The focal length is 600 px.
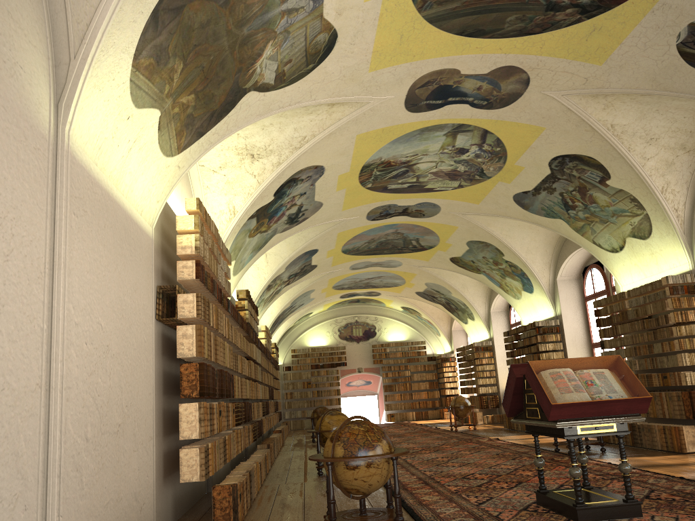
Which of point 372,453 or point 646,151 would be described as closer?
point 372,453

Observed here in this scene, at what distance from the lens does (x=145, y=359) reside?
7.65 meters

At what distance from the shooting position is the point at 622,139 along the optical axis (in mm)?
12925

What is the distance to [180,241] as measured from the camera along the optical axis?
8.90 m

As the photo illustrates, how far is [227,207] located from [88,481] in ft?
26.5

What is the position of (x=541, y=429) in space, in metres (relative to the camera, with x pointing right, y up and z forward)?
(2.60, -2.09, 8.05)

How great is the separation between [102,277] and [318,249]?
1561cm

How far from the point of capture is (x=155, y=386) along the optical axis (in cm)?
846

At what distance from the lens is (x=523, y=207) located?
17.7 m

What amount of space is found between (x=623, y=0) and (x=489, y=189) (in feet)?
27.0

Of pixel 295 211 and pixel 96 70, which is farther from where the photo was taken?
pixel 295 211

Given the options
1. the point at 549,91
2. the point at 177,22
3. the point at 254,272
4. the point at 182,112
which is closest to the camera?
the point at 177,22

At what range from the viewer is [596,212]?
1586 centimetres

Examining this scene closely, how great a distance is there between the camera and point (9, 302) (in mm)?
4331

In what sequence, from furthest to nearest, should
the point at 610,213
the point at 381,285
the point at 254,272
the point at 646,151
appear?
the point at 381,285
the point at 254,272
the point at 610,213
the point at 646,151

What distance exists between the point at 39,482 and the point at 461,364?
2827 centimetres

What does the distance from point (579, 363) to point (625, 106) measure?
267 inches

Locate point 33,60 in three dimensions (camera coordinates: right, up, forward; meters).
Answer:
(-2.60, 1.76, 4.98)

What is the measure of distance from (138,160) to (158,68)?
46.0 inches

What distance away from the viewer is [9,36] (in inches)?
180

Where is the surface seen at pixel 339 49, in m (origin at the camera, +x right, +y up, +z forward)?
(-0.12, 3.48, 9.39)

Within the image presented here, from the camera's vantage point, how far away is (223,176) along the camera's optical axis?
12.4 m

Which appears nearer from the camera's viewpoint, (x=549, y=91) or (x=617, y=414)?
(x=617, y=414)
